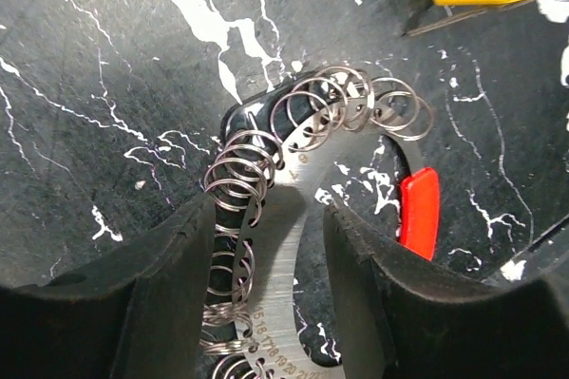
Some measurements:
Suppose the image is mirrored across its horizontal midline. Is the red grip then left or right of centre?
Answer:
Right.
Pushing it toward the image centre, which direction does the red grip go: right or left?
Answer:
Left.
